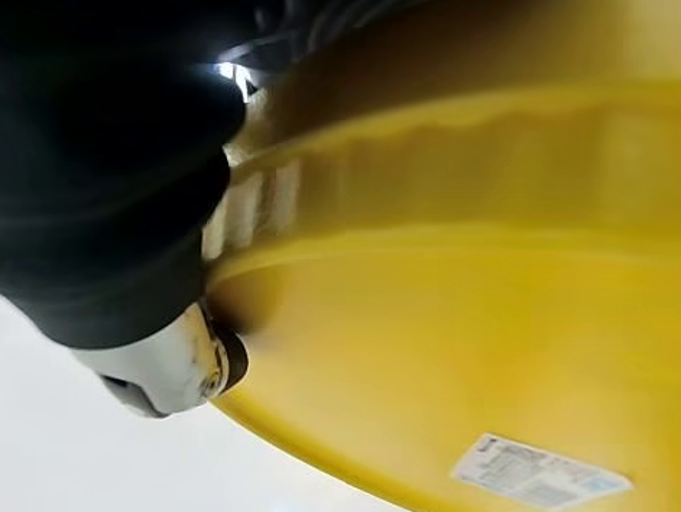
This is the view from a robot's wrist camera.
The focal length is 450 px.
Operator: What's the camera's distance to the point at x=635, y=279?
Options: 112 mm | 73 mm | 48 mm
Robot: 73 mm
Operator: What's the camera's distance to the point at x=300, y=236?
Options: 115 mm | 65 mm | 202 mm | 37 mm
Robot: 65 mm
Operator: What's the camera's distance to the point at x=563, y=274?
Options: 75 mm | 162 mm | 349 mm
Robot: 75 mm
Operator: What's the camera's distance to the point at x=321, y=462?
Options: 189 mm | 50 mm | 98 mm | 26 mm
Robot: 189 mm
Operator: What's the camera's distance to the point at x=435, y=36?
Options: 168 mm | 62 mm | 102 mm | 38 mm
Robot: 62 mm
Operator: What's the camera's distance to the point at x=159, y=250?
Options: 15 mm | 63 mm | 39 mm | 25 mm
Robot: 63 mm
